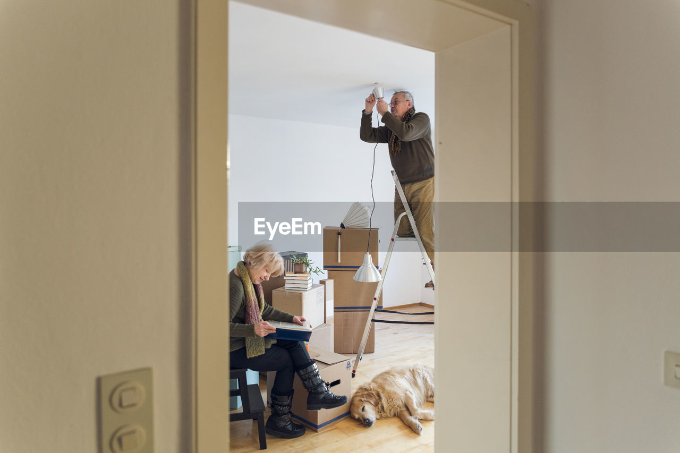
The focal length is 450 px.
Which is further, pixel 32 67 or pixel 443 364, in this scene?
pixel 443 364

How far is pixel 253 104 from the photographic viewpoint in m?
4.52

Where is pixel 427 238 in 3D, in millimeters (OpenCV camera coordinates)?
(629, 88, 3246)

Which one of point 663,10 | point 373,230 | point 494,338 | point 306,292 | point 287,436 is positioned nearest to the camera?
point 663,10

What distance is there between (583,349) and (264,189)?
4302 millimetres

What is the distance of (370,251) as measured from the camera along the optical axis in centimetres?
438

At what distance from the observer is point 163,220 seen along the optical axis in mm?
718

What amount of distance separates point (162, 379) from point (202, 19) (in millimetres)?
577

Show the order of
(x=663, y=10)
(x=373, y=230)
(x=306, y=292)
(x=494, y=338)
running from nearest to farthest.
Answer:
1. (x=663, y=10)
2. (x=494, y=338)
3. (x=306, y=292)
4. (x=373, y=230)

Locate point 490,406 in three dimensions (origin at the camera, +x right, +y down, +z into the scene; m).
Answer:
(0.43, 0.51, 1.28)

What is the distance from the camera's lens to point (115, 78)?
26.6 inches

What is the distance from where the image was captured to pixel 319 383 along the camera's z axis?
2.78 meters

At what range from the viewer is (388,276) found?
6211 millimetres

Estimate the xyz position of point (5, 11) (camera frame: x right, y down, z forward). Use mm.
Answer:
(-443, -284, 596)

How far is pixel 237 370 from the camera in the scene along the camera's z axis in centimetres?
262

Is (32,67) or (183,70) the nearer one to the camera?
(32,67)

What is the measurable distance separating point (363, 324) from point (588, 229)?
3.35 metres

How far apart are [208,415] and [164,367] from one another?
0.35 feet

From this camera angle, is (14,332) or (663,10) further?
(663,10)

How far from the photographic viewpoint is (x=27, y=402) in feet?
2.03

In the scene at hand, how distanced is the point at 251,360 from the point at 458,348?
1.64m

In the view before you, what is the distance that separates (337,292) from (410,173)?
60.5 inches

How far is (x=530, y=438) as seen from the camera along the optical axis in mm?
1258
